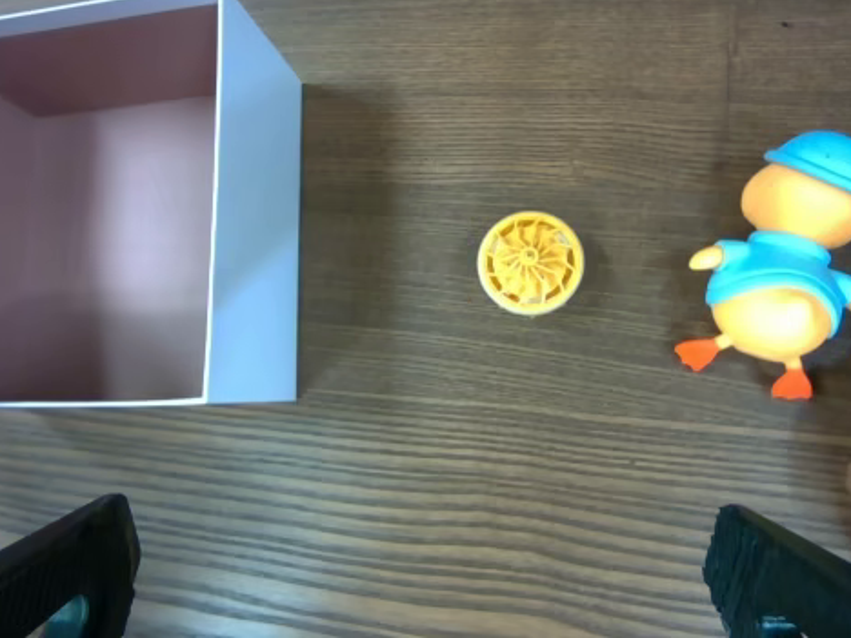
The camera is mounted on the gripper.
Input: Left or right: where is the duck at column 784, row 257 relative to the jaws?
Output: right
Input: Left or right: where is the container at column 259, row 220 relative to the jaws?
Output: left
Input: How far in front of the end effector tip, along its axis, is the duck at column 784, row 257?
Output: 16.8cm
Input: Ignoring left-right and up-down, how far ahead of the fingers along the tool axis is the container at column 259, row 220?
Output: 21.0cm
